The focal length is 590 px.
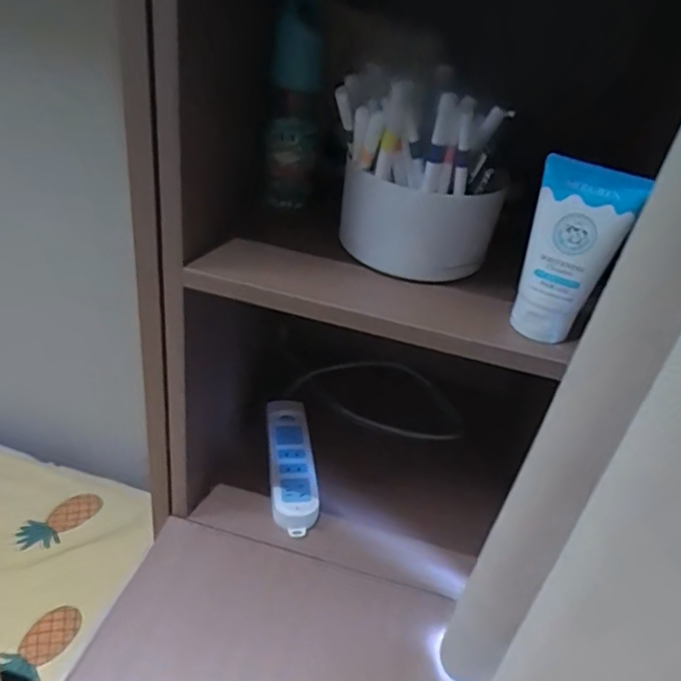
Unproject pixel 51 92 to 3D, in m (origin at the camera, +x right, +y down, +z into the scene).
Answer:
(-0.251, -0.215, 0.513)

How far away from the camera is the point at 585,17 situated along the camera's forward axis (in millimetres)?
404

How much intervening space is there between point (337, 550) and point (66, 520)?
25.48 inches

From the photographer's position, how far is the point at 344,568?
0.647 meters

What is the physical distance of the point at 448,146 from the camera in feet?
1.508

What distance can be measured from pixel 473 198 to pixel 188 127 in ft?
1.061

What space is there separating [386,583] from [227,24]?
559 millimetres

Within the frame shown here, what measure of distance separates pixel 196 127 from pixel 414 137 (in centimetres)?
27.1

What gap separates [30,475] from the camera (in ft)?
3.738

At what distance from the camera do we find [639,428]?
0.851 feet

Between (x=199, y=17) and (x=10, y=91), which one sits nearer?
(x=199, y=17)

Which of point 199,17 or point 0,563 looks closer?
point 199,17

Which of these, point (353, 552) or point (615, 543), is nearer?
point (615, 543)

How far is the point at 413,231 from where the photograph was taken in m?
0.506

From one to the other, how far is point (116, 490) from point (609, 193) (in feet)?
3.337

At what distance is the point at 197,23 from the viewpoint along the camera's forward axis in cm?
44.0

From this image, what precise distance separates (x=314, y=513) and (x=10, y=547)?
0.658 m

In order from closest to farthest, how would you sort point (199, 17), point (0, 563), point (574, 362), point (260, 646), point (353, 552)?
1. point (574, 362)
2. point (199, 17)
3. point (260, 646)
4. point (353, 552)
5. point (0, 563)

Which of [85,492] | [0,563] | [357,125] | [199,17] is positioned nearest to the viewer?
[199,17]

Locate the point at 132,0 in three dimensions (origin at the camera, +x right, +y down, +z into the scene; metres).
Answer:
(-0.162, -0.264, 0.458)

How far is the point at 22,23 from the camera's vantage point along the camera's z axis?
41.0 centimetres

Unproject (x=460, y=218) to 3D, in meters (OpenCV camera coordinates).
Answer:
(0.100, -0.102, 0.494)

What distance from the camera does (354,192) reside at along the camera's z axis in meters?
0.530
